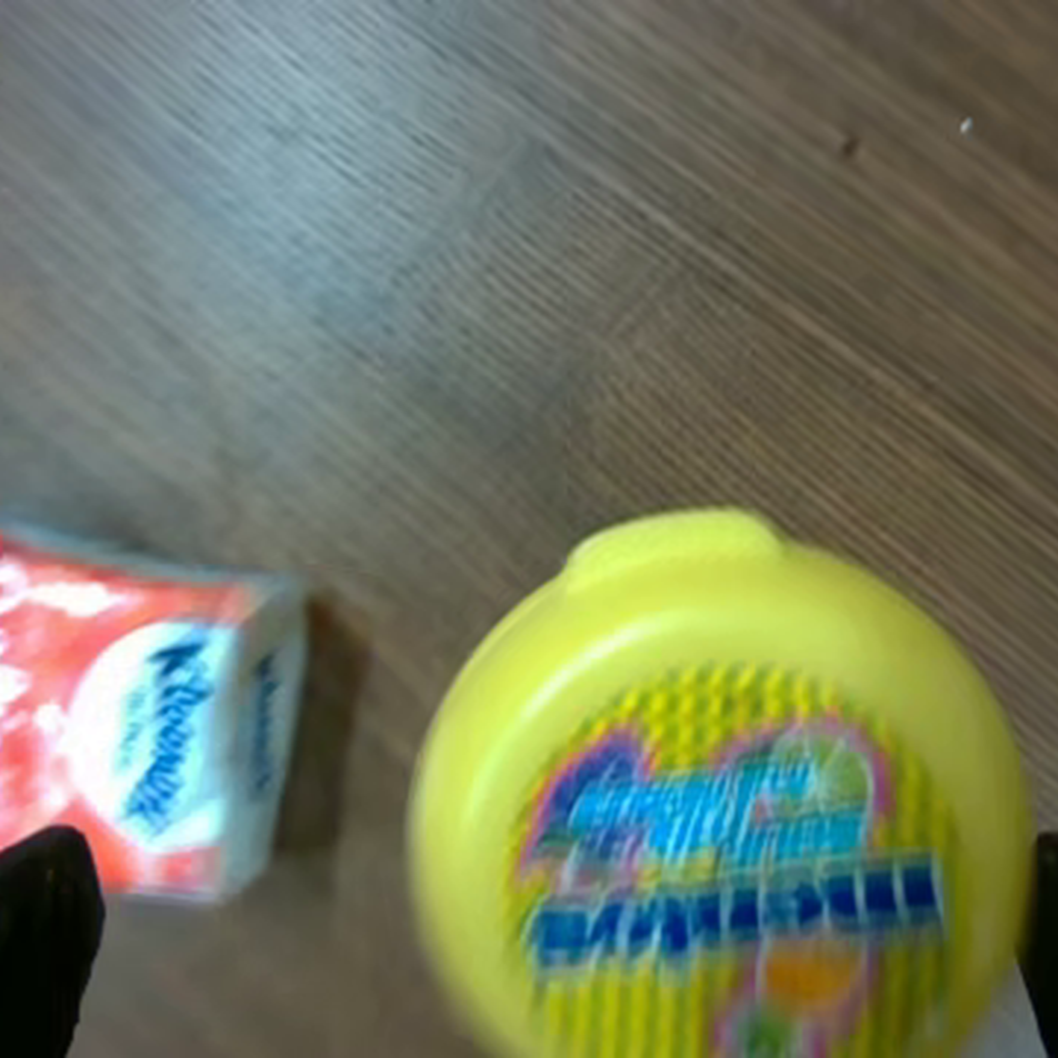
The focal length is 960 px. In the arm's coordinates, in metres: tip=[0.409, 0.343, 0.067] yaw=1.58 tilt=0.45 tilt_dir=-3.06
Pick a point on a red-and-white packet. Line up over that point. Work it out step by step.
Red-and-white packet: at (69, 692)
Spot straight below the gripper: (556, 875)
Offset right in the picture ≈ -0.077 m
Offset up in the picture ≈ 0.010 m
Picture right, in the arm's axes = (cos(yaw), sin(yaw)) = (cos(1.58), sin(1.58)) = (-0.009, 1.000)
Picture up, in the arm's axes = (-sin(yaw), cos(yaw)) = (-1.000, -0.009)
Move = offset right · picture right + offset up · picture up = -0.077 · (-0.009, 1.000) + 0.010 · (-1.000, -0.009) = (-0.009, -0.077) m
New position = tip + move = (0.409, 0.343) + (-0.009, -0.077) = (0.400, 0.266) m
Length of the move = √((-0.009)² + (-0.077)²) = 0.078 m
Lined up before the move (within 0.02 m)? 0.078 ≥ 0.02, so no
